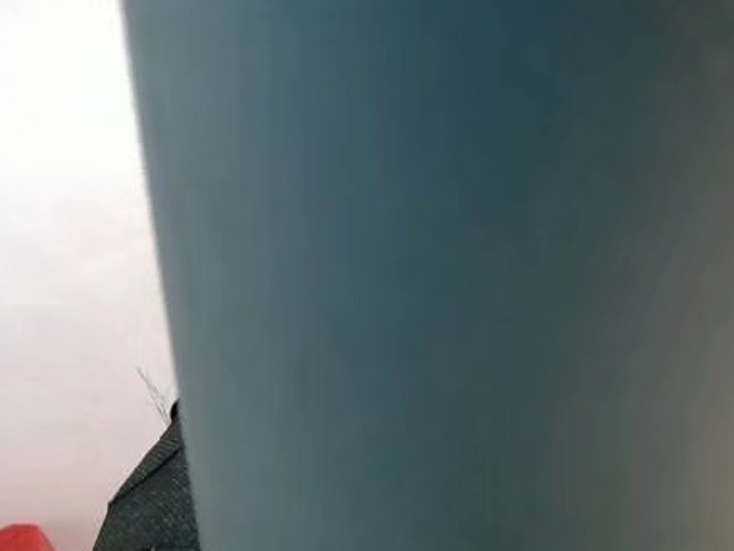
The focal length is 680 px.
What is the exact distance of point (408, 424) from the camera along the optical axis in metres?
0.05

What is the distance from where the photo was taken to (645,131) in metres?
0.04

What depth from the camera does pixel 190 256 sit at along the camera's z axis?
53mm

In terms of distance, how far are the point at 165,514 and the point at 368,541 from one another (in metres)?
0.03

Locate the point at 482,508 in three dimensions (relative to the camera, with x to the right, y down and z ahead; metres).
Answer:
(0.009, 0.018, 0.053)

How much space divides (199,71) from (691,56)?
1.21 inches

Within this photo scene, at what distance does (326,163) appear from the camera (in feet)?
0.14

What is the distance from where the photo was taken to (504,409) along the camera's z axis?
0.05 meters

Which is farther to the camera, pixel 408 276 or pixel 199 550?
pixel 199 550

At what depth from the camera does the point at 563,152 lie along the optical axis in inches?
1.60

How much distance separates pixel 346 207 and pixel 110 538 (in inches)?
1.83

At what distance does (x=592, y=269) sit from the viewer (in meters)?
0.04

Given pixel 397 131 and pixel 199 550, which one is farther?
pixel 199 550

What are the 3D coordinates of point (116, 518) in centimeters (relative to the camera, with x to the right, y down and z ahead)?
(-2.6, 2.5, 7.0)

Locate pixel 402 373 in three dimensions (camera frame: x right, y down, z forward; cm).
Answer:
(0.2, 0.7, 4.8)

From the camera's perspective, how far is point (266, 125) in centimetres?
4.4

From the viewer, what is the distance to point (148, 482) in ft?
0.24

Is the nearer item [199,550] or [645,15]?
[645,15]

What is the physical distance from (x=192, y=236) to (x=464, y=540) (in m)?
0.03

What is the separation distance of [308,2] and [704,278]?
31 mm
